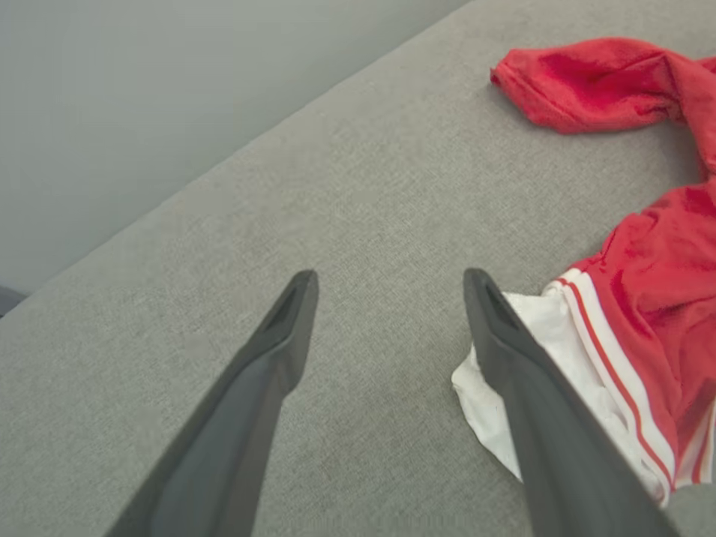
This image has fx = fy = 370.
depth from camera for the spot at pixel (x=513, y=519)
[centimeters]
Depth: 17.8 cm.

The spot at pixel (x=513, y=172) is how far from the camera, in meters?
Roughly 0.245 m.

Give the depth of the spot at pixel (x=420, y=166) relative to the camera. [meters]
It's about 0.261 m away.

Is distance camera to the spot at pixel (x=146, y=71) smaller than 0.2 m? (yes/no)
No

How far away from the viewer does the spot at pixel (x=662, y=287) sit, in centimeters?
17.3 cm from the camera.

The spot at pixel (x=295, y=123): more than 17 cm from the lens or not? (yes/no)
Yes

